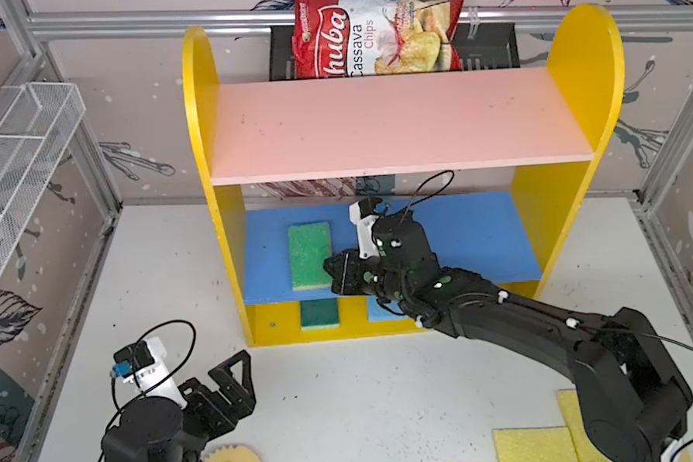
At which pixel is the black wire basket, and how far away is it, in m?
(484, 44), 0.950 m
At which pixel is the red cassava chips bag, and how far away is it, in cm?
(336, 38), 88.3 cm
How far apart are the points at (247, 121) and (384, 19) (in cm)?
27.9
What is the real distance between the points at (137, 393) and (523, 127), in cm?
58.5
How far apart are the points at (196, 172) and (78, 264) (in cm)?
62.5
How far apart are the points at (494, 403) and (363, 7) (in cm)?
66.9
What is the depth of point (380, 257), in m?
0.745
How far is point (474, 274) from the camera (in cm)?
70.9
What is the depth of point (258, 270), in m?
0.935
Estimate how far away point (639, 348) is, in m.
0.536
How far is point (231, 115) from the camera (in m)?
0.772
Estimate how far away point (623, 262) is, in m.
1.121
